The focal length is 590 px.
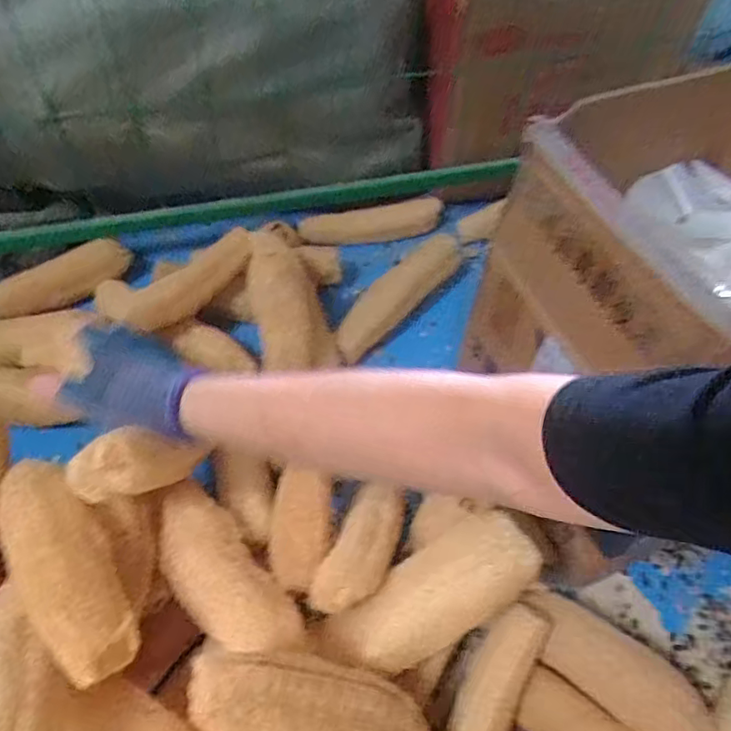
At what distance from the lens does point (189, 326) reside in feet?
2.68

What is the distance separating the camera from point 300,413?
1.223ft

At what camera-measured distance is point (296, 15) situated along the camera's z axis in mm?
752

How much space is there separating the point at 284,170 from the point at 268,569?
0.62 m

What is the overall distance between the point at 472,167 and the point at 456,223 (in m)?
0.12

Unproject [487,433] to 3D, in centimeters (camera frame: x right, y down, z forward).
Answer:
(6.8, 3.8, 33.3)

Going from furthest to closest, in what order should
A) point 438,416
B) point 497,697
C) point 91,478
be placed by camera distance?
point 497,697
point 91,478
point 438,416

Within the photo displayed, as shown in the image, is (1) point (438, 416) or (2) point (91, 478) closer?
(1) point (438, 416)

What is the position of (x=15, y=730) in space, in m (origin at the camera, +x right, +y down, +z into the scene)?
(-0.229, 0.239, 0.392)

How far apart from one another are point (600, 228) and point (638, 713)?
17.94 inches

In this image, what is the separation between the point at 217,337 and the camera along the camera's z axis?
32.19 inches

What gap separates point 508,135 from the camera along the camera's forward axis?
101.0 cm

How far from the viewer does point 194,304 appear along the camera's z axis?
2.681 ft

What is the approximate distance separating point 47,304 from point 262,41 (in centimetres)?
47.9

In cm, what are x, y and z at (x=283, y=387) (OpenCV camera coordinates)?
(-5.2, 1.4, 38.0)

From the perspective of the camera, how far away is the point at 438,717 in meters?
0.62

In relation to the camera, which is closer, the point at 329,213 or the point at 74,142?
the point at 74,142

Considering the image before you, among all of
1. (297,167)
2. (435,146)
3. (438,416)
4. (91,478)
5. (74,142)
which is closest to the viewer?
(438,416)

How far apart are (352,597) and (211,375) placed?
237 mm

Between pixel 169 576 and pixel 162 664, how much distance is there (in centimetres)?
10.5

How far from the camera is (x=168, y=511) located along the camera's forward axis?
1.902 ft

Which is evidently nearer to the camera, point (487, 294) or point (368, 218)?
point (487, 294)

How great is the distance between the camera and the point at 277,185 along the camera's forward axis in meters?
0.93
